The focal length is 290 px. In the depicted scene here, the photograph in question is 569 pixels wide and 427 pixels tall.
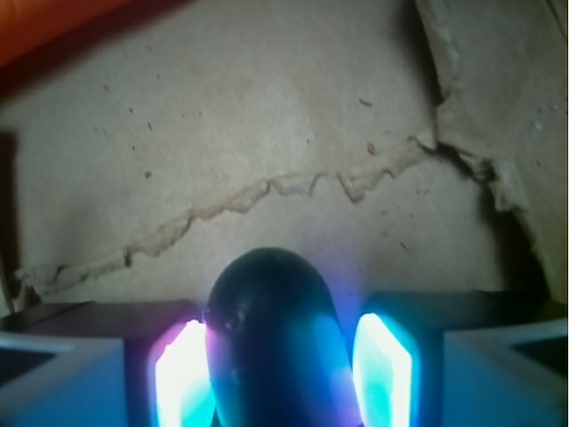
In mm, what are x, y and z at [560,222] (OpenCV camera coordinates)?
(67, 1, 61)

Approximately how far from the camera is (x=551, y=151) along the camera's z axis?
6.3cm

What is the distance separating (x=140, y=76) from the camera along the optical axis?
6.8 cm

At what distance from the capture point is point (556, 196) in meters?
0.062

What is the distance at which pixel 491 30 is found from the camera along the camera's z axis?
0.061 m

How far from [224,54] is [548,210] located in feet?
0.274

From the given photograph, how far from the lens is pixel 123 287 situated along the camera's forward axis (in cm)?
6.4

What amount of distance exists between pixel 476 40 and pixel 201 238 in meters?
0.076

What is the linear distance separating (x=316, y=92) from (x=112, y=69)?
4.9cm

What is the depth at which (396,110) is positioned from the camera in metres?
0.066

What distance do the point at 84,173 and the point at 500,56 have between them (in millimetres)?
100

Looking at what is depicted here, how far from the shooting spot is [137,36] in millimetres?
69

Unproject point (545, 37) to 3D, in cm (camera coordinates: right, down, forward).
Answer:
(6.9, -4.5, 6.2)

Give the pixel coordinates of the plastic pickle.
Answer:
(272, 342)

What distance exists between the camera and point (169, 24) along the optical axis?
6.9 cm
